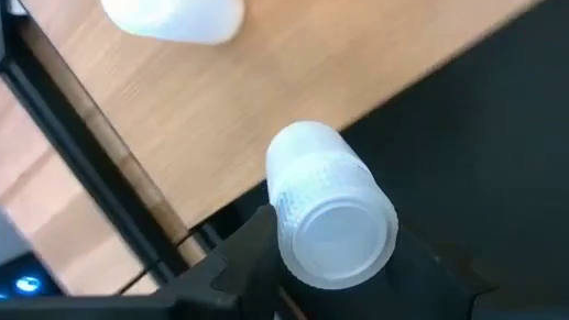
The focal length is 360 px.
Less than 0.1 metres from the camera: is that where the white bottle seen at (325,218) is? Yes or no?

yes

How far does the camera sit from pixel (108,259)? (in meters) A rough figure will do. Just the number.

0.31

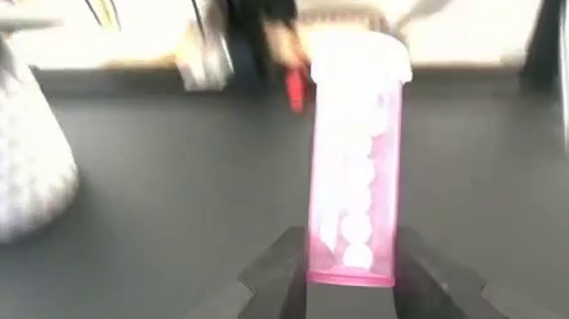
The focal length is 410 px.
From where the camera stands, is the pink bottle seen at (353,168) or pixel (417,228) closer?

pink bottle seen at (353,168)

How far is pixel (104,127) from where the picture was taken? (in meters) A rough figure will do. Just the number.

0.47

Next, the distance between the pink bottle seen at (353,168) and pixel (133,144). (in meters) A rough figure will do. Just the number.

0.39

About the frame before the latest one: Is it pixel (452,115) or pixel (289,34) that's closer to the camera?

pixel (289,34)

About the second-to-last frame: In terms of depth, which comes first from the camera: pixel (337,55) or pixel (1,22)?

pixel (337,55)

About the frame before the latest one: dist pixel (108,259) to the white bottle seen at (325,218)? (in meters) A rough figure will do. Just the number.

0.28

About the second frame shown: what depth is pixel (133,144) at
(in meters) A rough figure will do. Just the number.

0.44

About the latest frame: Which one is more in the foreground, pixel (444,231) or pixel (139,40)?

pixel (444,231)

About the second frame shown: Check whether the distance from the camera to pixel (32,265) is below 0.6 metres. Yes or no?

yes

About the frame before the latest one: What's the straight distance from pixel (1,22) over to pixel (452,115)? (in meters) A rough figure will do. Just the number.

0.30

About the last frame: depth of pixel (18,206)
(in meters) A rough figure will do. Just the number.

0.36

